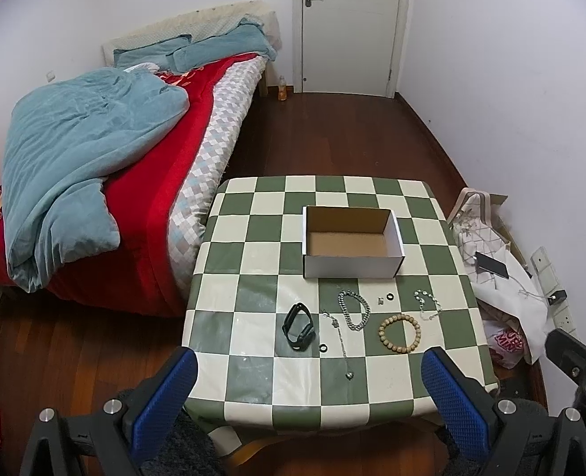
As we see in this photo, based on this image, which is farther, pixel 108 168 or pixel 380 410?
pixel 108 168

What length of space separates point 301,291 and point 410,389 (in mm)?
257

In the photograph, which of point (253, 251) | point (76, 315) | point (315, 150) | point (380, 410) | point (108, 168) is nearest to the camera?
point (380, 410)

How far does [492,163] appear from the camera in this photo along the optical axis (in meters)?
1.01

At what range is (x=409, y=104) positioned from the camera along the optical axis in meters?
1.95

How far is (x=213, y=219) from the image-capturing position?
61.0cm

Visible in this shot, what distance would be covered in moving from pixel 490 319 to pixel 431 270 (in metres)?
0.49

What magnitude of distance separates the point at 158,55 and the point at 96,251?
1988mm

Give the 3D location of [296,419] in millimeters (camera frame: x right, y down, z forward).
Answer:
(2, 268, 341)

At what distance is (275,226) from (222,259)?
0.14m

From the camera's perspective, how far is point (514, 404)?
0.05 meters

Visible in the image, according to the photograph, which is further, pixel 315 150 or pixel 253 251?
pixel 315 150

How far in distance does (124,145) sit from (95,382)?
833 mm

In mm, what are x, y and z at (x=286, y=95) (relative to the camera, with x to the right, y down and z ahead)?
(-72, -1249, 2163)

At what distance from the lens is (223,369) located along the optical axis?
1.292ft

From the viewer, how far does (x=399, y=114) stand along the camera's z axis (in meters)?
1.99

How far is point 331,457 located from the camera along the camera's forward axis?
59.2cm

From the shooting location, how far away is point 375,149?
1.60 meters

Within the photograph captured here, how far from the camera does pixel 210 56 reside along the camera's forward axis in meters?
1.53

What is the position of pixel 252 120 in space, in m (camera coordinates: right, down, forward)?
(-0.302, -0.879, 1.887)

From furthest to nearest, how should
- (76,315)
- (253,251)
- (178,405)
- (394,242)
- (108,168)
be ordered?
(76,315) > (108,168) > (253,251) > (394,242) > (178,405)

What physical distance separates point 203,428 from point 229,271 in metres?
0.29

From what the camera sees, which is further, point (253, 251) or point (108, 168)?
point (108, 168)
